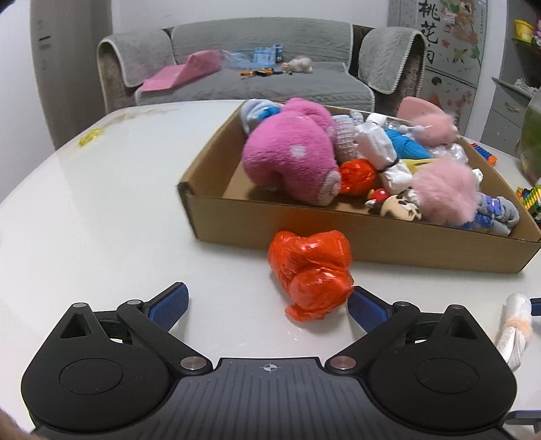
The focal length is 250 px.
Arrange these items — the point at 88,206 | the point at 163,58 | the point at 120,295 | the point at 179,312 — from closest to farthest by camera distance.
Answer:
1. the point at 179,312
2. the point at 120,295
3. the point at 88,206
4. the point at 163,58

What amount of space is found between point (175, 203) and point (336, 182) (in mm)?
146

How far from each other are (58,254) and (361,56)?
156.5 centimetres

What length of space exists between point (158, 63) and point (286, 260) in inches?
61.36

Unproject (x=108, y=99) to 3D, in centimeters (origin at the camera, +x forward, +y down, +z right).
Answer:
(105.0, -72.1, -88.6)

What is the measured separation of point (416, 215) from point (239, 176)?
6.70 inches

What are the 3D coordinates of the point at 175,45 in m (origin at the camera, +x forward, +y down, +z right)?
(1.254, -1.219, -0.616)

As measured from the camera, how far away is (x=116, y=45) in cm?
80.4

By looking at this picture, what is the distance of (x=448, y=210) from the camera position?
0.567ft

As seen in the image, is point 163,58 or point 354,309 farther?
point 163,58

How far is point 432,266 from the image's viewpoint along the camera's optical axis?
0.172 meters

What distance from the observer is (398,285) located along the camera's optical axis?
0.537 feet

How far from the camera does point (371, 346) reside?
0.065 meters

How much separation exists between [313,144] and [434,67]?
1382 mm

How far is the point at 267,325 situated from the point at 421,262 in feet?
0.409

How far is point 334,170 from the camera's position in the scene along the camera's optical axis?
195mm

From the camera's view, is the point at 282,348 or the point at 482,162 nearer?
the point at 282,348

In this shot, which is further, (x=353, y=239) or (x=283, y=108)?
(x=283, y=108)

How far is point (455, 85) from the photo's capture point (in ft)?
3.131

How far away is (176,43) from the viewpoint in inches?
49.22

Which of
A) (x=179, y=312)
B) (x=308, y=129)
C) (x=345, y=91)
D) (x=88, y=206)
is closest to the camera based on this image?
(x=179, y=312)

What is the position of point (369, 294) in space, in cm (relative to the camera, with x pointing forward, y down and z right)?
(11.9, 3.2, 5.0)

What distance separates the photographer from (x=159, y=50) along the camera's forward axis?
1.115 m
